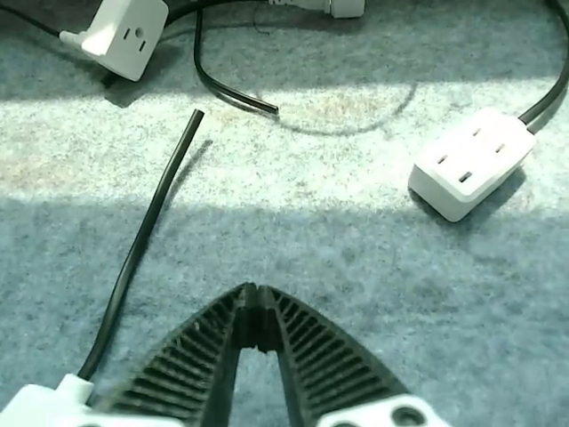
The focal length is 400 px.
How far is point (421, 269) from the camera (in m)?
0.166
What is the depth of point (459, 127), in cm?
17.8
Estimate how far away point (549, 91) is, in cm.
19.6
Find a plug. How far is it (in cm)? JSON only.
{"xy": [468, 162], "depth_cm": 16.7}
